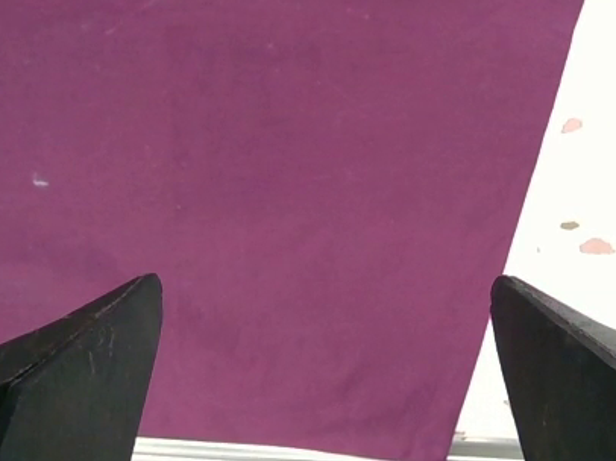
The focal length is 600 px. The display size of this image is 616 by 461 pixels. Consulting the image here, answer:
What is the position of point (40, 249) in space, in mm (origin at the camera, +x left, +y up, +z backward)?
(149, -10, -338)

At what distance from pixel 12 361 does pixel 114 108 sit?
22.1cm

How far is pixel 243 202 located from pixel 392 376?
0.490ft

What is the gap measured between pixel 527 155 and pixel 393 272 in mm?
96

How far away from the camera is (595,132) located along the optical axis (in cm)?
28.7

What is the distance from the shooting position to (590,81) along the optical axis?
0.897 feet

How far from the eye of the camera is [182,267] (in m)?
0.339

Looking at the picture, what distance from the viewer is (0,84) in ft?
0.948

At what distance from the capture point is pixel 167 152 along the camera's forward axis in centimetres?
30.3

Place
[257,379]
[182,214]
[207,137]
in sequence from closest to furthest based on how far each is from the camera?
[207,137]
[182,214]
[257,379]

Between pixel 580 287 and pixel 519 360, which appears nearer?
pixel 519 360

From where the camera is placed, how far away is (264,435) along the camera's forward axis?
408mm

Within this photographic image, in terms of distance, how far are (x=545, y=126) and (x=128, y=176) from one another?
21.1 centimetres

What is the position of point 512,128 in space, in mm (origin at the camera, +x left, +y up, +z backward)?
(-100, 50, -286)

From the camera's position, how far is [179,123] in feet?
0.965

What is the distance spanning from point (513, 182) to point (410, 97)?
7.2 centimetres

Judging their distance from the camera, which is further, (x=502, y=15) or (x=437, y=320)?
(x=437, y=320)

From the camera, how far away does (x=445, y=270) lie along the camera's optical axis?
0.332 metres

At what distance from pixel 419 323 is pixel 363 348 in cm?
3.8

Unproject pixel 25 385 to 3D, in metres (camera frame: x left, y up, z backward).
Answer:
(0.039, -0.022, -0.084)

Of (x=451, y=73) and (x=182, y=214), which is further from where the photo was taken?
(x=182, y=214)

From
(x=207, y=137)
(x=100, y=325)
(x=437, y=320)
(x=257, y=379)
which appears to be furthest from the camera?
(x=257, y=379)

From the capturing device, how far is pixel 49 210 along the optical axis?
32.4 centimetres
